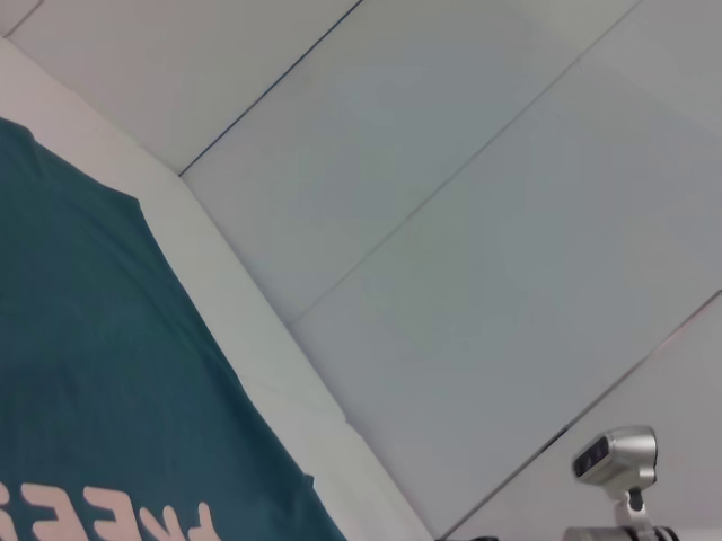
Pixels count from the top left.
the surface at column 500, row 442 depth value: 889 mm.
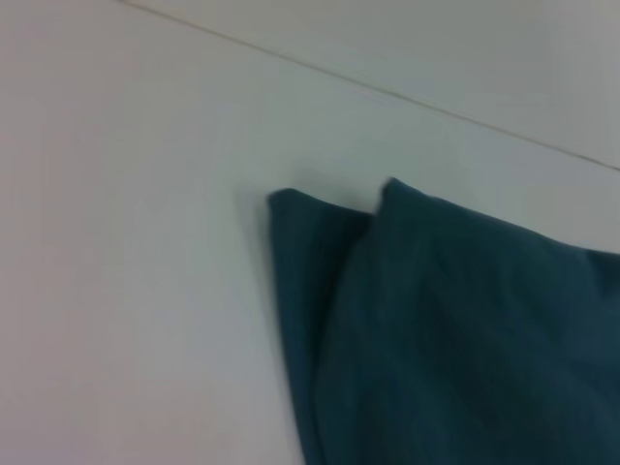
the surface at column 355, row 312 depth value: 231 mm.
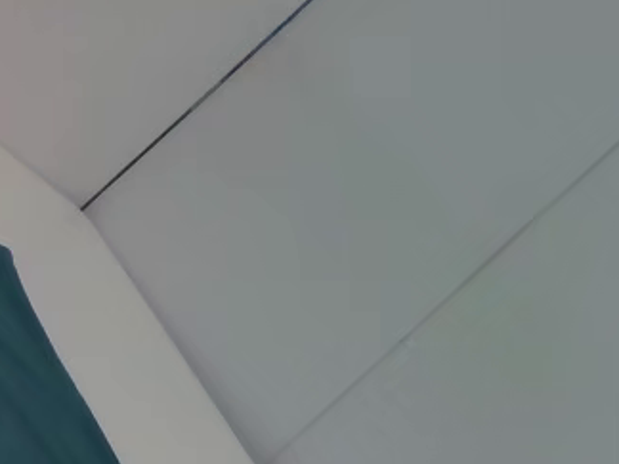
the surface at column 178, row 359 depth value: 1122 mm.
